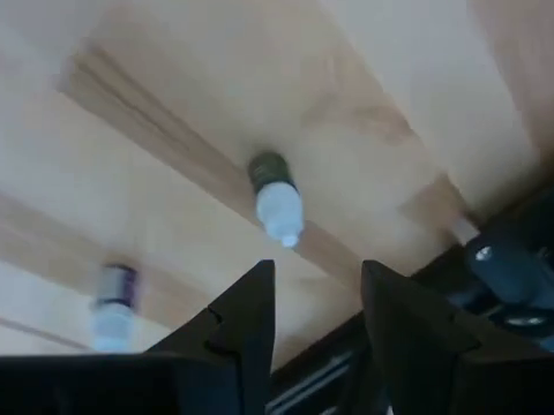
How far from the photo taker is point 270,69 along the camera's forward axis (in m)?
0.146

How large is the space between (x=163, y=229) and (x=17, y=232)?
6.3 cm

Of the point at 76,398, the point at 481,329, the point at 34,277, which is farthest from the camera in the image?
the point at 34,277

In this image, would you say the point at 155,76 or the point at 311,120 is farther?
the point at 311,120

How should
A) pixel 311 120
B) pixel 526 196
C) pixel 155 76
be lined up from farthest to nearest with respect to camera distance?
pixel 526 196 → pixel 311 120 → pixel 155 76

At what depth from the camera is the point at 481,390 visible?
0.052m

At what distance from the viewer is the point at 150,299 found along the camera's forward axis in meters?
0.210

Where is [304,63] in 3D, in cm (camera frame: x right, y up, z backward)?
(1.1, 5.6, -14.7)

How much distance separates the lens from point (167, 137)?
155 millimetres

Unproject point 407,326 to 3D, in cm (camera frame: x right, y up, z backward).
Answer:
(2.6, -2.4, -7.4)

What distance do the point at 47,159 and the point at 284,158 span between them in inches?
3.83

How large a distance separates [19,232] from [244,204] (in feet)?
0.333

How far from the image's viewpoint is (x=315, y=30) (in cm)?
14.0

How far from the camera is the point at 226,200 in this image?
17.9 centimetres

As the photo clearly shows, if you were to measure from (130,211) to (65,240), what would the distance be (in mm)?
35

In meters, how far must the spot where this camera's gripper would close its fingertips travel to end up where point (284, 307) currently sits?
0.135

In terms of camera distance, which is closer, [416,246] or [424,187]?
[424,187]

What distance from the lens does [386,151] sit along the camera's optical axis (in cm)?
17.9

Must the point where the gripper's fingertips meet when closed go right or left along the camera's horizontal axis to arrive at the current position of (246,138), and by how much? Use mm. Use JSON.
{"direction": "left", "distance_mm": 25}

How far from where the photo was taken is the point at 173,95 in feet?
0.476

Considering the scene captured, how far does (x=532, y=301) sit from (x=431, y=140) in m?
0.125

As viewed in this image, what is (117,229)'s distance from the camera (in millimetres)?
177

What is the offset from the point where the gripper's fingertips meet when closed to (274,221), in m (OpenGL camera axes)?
(-0.013, 0.014, -0.030)

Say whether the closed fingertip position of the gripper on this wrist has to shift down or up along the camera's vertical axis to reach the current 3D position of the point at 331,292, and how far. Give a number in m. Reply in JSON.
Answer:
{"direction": "down", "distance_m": 0.034}

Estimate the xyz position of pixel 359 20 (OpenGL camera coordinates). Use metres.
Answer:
(0.031, 0.071, -0.141)

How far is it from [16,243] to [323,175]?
145 millimetres

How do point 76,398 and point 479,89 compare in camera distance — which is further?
point 479,89
